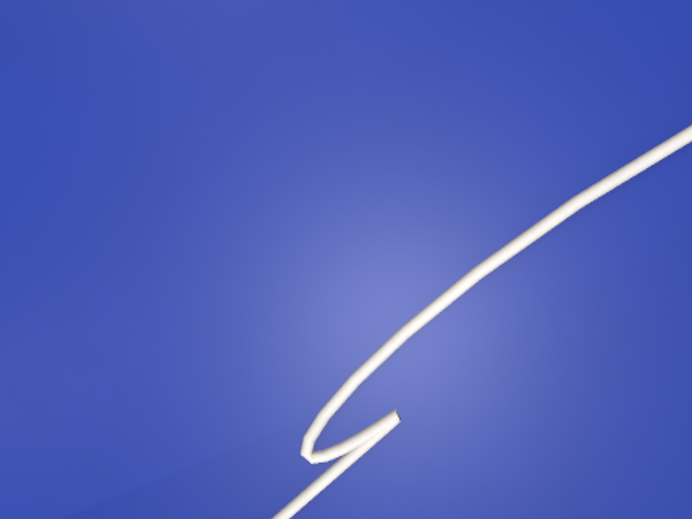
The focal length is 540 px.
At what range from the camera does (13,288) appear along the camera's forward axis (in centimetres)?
16.8

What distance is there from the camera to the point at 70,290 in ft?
0.548

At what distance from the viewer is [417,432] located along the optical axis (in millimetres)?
169

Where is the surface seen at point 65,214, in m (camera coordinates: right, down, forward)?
(-0.080, -0.012, 0.164)

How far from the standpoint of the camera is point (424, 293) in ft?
0.531

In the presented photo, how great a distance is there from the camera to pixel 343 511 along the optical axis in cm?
17.4

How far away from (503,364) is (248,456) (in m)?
0.087

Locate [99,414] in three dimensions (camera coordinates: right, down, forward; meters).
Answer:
(-0.077, 0.049, 0.173)

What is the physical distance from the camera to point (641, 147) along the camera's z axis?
15.3cm

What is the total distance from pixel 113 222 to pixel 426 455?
4.69 inches

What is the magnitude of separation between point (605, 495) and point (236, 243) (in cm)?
14.5

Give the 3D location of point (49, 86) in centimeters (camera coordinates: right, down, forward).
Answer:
(-8.1, -4.7, 15.9)

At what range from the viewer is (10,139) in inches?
6.35

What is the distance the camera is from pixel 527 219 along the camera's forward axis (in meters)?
0.157

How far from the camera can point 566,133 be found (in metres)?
0.153
